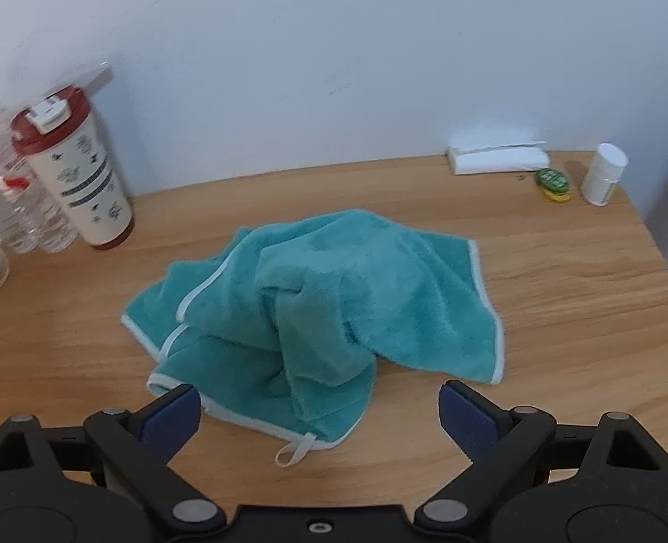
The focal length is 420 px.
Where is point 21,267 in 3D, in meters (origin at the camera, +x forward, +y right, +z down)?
(0.446, -0.415, -0.010)

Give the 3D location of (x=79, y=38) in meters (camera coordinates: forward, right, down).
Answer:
(0.317, -0.254, -0.237)

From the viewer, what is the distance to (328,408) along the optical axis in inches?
12.23

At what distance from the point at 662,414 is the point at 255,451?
38.4 centimetres

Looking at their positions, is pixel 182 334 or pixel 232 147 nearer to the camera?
pixel 182 334

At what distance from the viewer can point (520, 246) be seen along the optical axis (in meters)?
0.421

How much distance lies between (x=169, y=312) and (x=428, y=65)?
36.4cm

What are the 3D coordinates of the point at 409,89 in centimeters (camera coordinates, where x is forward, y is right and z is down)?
(42.9, 8.3, -20.1)

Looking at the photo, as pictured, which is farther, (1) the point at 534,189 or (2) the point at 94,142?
(1) the point at 534,189

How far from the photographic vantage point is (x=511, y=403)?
0.323m

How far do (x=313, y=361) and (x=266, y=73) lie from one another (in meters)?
0.291

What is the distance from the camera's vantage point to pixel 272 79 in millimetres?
404

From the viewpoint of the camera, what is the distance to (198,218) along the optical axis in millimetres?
469

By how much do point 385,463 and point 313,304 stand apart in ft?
0.469

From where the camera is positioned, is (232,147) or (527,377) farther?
(232,147)

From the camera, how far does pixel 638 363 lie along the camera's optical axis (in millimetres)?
331

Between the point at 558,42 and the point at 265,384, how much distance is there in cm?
47.4

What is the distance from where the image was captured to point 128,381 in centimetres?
35.1

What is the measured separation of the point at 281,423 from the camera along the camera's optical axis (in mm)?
320

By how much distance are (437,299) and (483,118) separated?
0.252m

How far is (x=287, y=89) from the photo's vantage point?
415 mm
